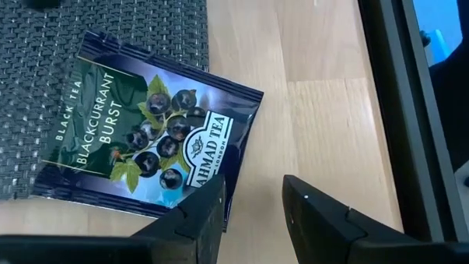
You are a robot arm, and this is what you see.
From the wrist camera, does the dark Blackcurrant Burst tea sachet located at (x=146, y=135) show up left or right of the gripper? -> The dark Blackcurrant Burst tea sachet located at (x=146, y=135)? left.
